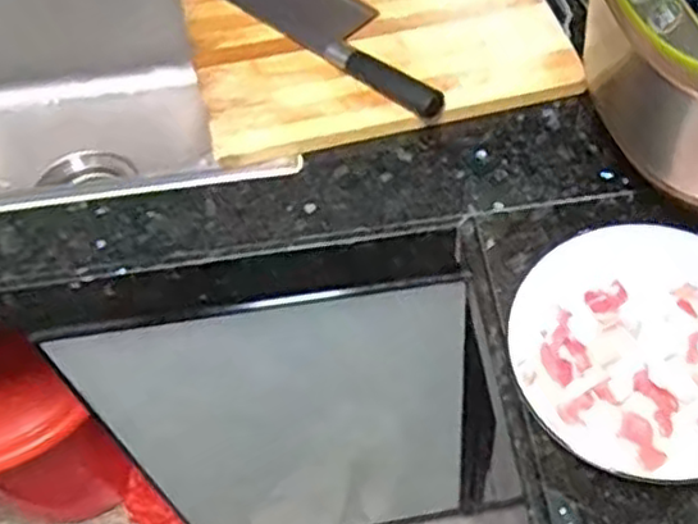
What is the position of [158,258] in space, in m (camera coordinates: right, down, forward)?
(-0.138, -0.001, 0.639)

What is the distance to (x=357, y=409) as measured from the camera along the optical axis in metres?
0.87

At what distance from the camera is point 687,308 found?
545 mm

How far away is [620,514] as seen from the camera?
49.4 centimetres

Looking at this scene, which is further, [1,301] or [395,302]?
[395,302]

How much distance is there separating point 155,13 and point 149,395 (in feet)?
1.42

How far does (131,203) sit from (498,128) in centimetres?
30.4

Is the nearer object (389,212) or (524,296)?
(524,296)

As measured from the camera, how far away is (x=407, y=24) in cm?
77.1

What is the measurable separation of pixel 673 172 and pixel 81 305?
456 mm

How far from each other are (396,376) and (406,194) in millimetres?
240

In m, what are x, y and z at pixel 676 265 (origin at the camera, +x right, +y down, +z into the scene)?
(0.239, 0.002, 0.567)

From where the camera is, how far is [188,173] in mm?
702

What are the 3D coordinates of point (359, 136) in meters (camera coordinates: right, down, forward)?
(0.012, -0.104, 0.703)

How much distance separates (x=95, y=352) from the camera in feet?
2.46

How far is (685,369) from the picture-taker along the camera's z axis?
0.52 meters

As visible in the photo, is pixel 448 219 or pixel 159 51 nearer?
pixel 448 219

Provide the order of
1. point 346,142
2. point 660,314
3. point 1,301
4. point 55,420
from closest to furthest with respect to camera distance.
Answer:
1. point 660,314
2. point 1,301
3. point 346,142
4. point 55,420

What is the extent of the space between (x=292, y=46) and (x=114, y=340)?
29.7 cm

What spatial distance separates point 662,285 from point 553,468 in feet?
0.51

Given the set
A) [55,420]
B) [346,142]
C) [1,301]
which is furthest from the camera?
[55,420]

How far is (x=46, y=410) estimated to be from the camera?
982 mm

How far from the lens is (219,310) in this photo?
0.71 meters
